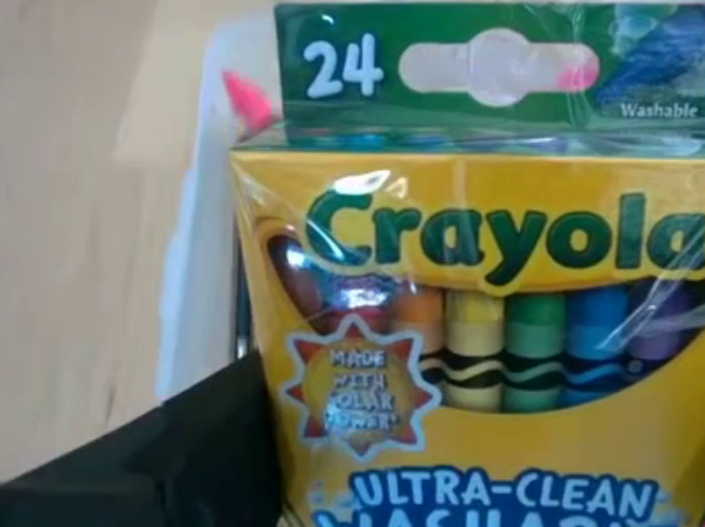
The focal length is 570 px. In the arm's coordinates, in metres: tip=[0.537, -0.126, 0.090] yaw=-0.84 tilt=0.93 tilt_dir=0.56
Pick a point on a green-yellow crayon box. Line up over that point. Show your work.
Green-yellow crayon box: at (512, 297)
Where the gripper would land: (492, 358)
Offset right in the image ≈ -0.010 m (as if seen from straight overhead; perspective puts the point's pixel right of the landing spot)
Offset up in the image ≈ -0.008 m (as if seen from straight overhead; perspective puts the point's pixel above the landing spot)
Image right, in the arm's axes = (cos(yaw), sin(yaw)) = (cos(-0.84), sin(-0.84)) = (0.667, -0.745)
Image up, in the arm's axes = (-sin(yaw), cos(yaw)) = (0.745, 0.667)
Move = offset right × image right + offset up × image up = -0.010 × (0.667, -0.745) + (-0.008) × (0.745, 0.667) = (-0.013, 0.002) m
New position = tip + move = (0.537, -0.126) + (-0.013, 0.002) = (0.524, -0.124) m
Distance to move = √((-0.013)² + 0.002²) = 0.013 m
Already lined up (within 0.02 m)? 0.013 < 0.02, so yes
